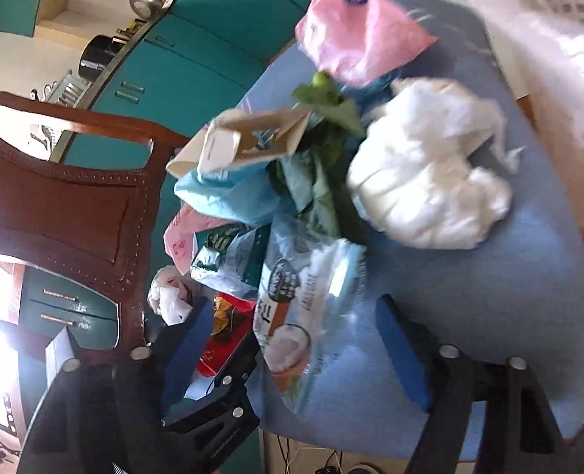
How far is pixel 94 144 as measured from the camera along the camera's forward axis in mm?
584

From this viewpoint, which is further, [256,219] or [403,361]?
[256,219]

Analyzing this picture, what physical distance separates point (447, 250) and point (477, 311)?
0.099 ft

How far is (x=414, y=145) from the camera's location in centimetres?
7.6

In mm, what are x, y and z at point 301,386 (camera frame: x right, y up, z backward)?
(4, -62, -96)

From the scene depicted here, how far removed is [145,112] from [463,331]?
3.270 ft

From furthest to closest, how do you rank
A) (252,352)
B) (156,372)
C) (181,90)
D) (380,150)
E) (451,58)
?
(181,90) → (252,352) → (451,58) → (380,150) → (156,372)

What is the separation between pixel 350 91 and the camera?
13.6 centimetres

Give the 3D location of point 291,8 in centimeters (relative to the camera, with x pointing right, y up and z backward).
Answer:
(-0.9, 121.0, -101.1)

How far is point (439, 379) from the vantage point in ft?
0.204

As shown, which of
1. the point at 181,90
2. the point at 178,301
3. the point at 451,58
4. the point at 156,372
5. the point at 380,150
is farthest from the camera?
the point at 181,90

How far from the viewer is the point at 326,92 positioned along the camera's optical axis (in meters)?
0.105

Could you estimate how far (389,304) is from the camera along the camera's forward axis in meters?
0.104

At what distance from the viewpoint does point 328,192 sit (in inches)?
4.05

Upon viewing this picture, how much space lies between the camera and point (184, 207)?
0.777 feet

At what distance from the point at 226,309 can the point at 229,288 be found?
0.142 feet

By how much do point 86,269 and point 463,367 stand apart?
38.8 centimetres

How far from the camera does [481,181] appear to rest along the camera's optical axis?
7.2cm

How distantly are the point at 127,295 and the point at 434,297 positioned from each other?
34.2 cm

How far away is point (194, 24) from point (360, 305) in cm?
160.9

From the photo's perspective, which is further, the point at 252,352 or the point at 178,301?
the point at 178,301

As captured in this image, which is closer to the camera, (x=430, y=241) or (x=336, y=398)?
(x=430, y=241)

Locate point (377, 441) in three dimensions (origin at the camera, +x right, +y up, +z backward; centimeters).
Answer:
(4.1, -10.0, -9.5)
